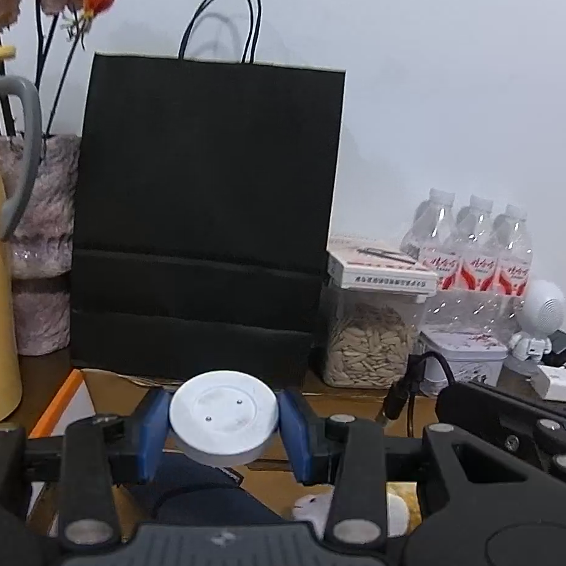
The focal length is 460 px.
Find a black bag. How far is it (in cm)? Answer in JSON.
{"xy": [208, 170], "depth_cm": 42.7}
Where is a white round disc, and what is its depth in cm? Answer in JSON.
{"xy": [222, 414], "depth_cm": 14.2}
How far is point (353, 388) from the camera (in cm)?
48.6
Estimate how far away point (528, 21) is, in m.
0.460
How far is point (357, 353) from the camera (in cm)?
46.9
